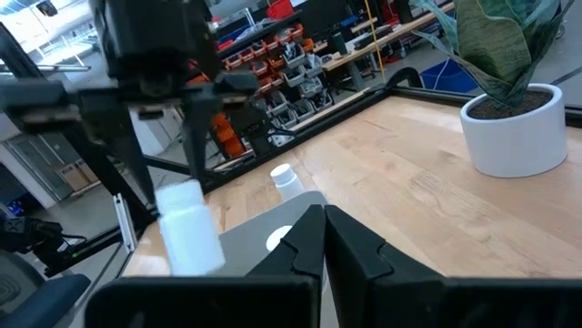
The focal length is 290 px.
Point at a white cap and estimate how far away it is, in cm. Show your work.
Location: (178, 196)
Edges: (176, 184), (182, 208)
Size in the image = √((182 - 176)² + (208 - 184)²) = 25 px
Physical size ≈ 1.8 cm
Distance from the camera = focal length × physical size / size in the image = 290 × 1.8 / 25 = 20.9 cm
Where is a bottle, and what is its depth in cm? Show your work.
Location: (186, 222)
Edges: (162, 236), (213, 222)
Size in the image = √((213 - 162)² + (236 - 222)²) = 53 px
Physical size ≈ 3.7 cm
Distance from the camera = focal length × physical size / size in the image = 290 × 3.7 / 53 = 20.2 cm
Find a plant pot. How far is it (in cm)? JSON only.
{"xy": [516, 145], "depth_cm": 31.0}
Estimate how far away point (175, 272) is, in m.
0.214
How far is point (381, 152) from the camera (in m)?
0.531
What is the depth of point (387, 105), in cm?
72.8
